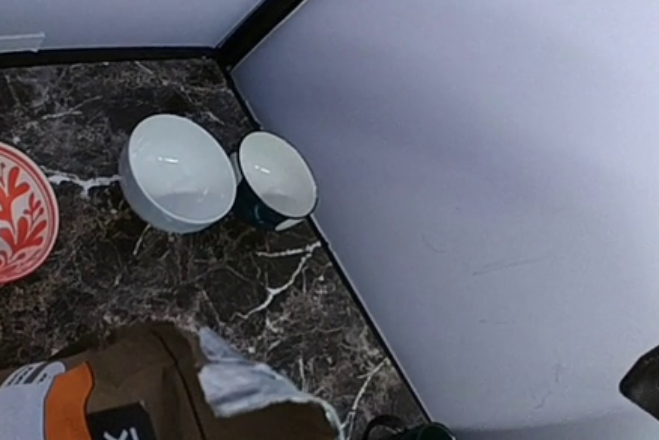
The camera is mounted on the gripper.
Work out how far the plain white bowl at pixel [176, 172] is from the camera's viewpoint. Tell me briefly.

It's 49.9 cm away.

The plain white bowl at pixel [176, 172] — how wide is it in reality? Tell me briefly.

Looks like 11.3 cm.

